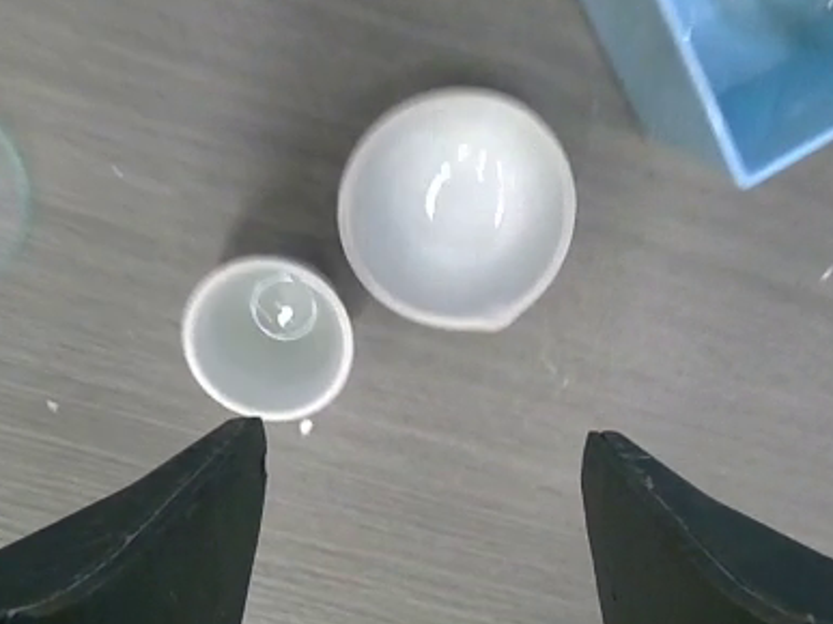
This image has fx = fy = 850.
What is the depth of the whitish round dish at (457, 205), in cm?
23.1
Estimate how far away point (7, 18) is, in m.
0.231
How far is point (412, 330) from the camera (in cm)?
26.5
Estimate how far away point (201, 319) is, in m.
0.223
